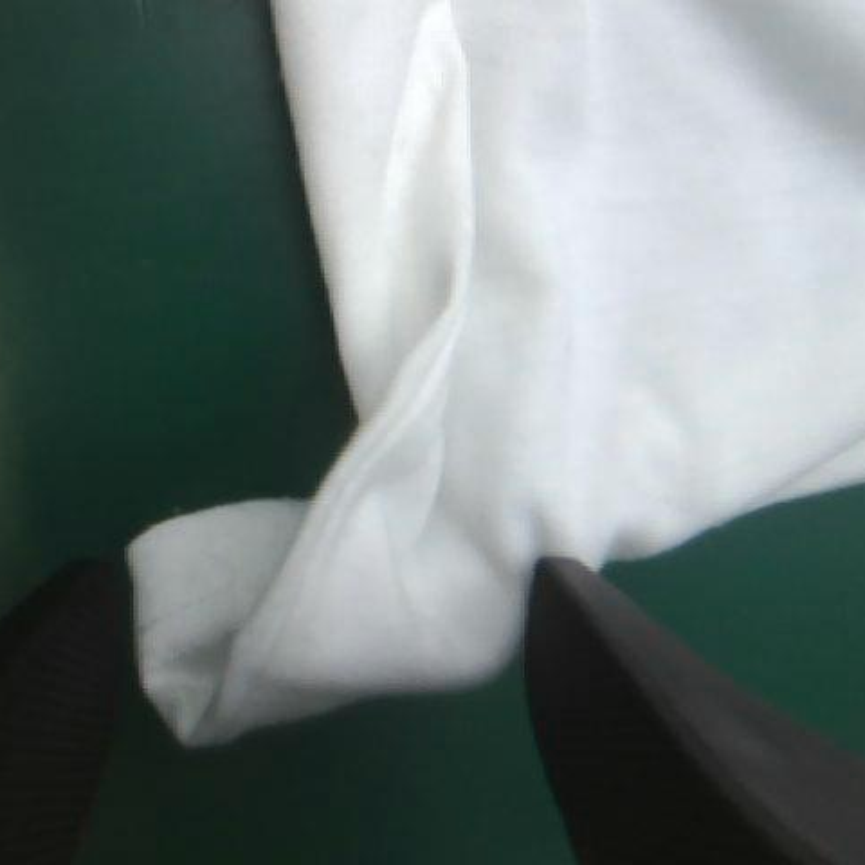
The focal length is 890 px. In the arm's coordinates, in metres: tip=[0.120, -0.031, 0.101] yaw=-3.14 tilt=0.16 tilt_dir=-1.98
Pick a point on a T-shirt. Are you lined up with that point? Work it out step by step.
T-shirt: pixel (346, 615)
Going straight down, the gripper lands at: (334, 622)
Error right in the image ≈ 0.001 m
Error up in the image ≈ 0.003 m
Image right, in the arm's axes = (cos(yaw), sin(yaw)) = (cos(-3.14), sin(-3.14)) = (-1.000, -0.002)
Image up, in the arm's axes = (-sin(yaw), cos(yaw)) = (0.002, -1.000)
Move = error right × image right + error up × image up = 0.001 × (-1.000, -0.002) + 0.003 × (0.002, -1.000) = (-0.001, -0.003) m
Target = tip + move = (0.120, -0.031) + (-0.001, -0.003) = (0.119, -0.034) m
Distance to move = √((-0.001)² + (-0.003)²) = 0.003 m
Lined up (within 0.02 m)? 0.003 < 0.02, so yes
